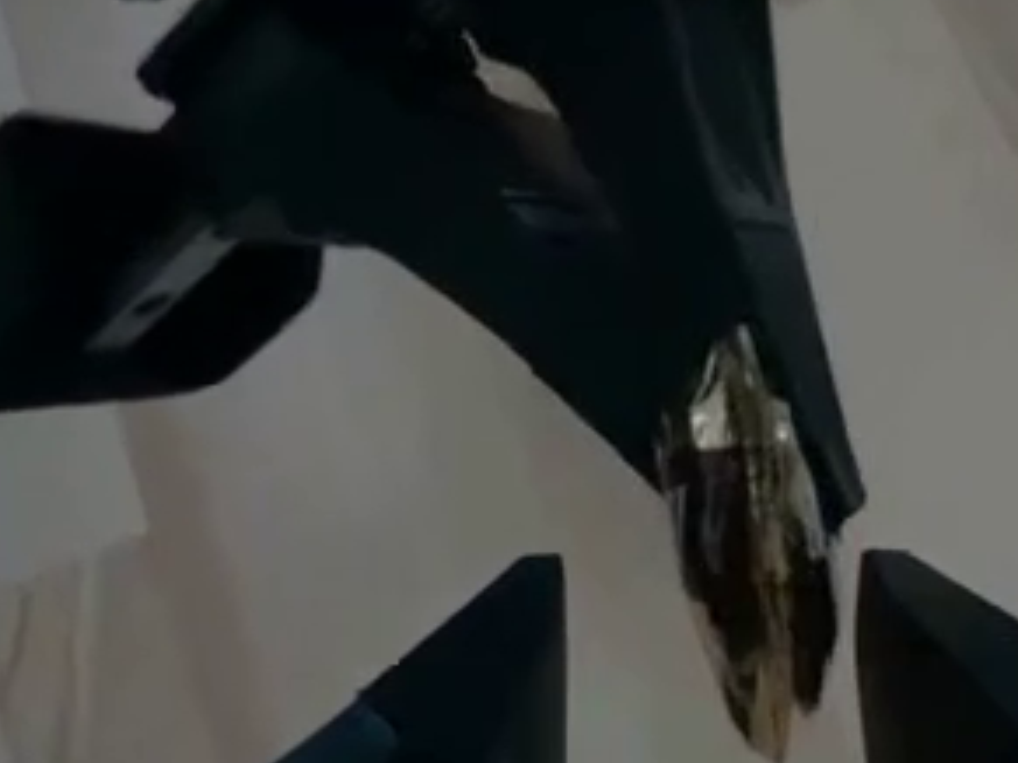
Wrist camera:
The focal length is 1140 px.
### How much jaw opening does the gold wrapper require (millimeters)? Return JSON.
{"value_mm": 13}

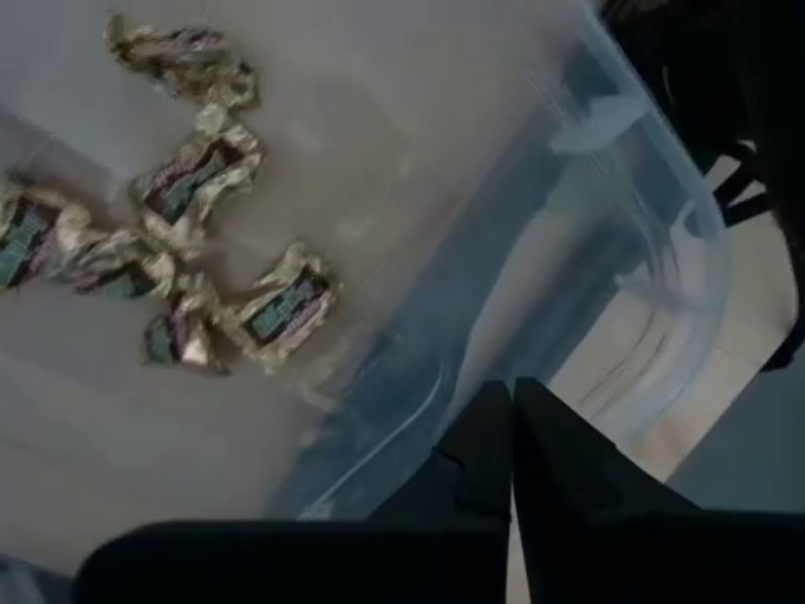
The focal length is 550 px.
### How much jaw opening does the small gold foil-wrapped candy @ (272, 316) require (millimeters)? Return JSON.
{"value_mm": 33}

